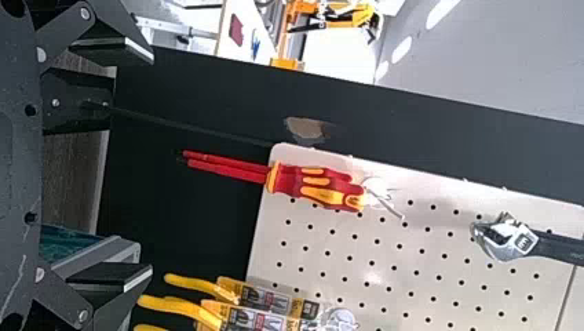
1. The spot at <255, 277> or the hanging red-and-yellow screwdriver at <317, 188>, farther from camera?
the spot at <255, 277>
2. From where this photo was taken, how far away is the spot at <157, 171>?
Close to 17.9 inches.
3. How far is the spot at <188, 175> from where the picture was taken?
That's 17.7 inches.
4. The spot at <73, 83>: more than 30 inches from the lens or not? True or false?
False.
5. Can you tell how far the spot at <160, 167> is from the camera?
Depth: 17.9 inches.
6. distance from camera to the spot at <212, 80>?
About 17.1 inches.
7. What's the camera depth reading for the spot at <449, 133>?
Estimated at 16.2 inches.
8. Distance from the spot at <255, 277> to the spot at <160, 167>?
Estimated: 8.6 inches.
